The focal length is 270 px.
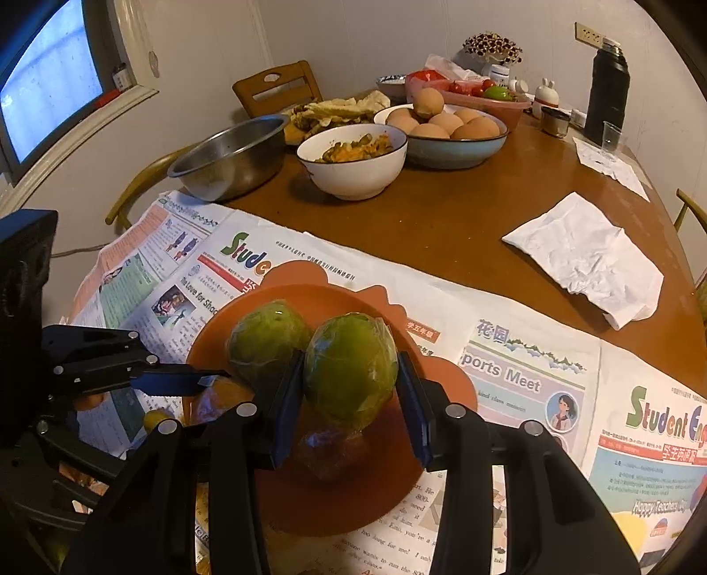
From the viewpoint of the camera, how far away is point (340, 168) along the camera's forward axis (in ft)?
0.71

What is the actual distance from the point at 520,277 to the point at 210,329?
0.23 m

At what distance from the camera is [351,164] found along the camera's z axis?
0.702ft

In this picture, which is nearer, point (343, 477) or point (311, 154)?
point (343, 477)

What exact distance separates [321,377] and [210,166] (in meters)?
0.28

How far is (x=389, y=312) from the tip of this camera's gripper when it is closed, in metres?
0.04

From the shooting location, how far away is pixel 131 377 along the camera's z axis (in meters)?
0.10

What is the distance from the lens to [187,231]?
29.8 centimetres

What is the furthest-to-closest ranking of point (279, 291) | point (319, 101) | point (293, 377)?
point (319, 101) → point (279, 291) → point (293, 377)

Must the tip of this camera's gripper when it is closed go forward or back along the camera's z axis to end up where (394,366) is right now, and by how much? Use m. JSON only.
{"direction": "back", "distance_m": 0.024}

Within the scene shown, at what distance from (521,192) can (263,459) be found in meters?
0.33

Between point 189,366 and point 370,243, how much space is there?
0.17m

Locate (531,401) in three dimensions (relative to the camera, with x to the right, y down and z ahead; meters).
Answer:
(0.108, 0.066, 0.126)

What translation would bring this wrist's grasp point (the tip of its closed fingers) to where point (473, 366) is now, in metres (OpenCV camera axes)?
(0.073, 0.008, 0.019)

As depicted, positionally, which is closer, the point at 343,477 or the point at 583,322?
the point at 343,477

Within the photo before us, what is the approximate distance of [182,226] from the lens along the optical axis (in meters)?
0.31

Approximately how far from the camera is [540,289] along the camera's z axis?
0.17 metres

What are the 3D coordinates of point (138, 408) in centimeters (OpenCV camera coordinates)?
(-17.3, 9.5, 15.6)

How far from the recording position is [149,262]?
0.28 meters

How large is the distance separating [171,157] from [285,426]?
1.07m

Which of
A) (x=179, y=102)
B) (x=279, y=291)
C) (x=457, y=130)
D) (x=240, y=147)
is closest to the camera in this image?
(x=279, y=291)

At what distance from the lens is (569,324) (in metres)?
0.15

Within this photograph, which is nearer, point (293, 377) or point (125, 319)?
point (293, 377)

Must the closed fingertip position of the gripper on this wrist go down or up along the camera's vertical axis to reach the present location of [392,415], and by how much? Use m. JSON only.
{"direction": "down", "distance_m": 0.024}

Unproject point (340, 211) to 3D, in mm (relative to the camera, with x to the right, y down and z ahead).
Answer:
(-10, -81, 266)

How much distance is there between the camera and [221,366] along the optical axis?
163 mm

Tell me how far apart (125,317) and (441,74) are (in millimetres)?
681
